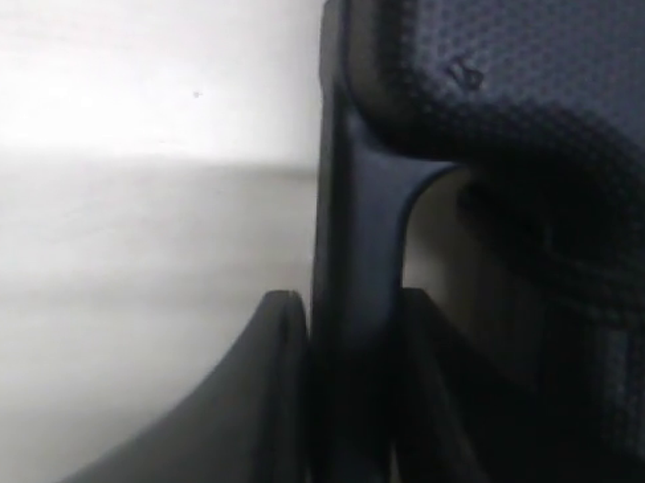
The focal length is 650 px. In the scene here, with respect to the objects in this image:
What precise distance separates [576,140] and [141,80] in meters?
0.117

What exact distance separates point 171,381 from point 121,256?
3.5 cm

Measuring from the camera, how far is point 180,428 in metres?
0.079

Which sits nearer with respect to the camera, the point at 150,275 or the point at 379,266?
the point at 379,266

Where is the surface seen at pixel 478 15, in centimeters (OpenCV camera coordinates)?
(2.2, -3.2, 9.1)

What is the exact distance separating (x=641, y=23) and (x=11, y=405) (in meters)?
0.165

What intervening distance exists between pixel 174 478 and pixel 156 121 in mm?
123

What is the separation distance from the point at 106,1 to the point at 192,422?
0.421 feet

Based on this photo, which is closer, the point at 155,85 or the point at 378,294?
the point at 378,294

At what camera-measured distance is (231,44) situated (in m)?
0.172

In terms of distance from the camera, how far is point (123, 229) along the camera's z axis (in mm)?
172

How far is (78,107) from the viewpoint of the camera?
17.0 centimetres

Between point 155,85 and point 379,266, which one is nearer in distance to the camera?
point 379,266

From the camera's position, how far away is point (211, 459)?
0.070 meters

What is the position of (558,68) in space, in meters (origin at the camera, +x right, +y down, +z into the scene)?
(0.035, -0.025, 0.093)

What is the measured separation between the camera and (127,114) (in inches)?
6.72

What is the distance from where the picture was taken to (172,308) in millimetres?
174

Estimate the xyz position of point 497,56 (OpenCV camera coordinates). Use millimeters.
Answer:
(25, -27, 92)

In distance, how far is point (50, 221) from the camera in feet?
0.560

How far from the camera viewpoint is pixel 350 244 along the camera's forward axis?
106 millimetres

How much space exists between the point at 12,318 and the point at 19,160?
0.040 meters
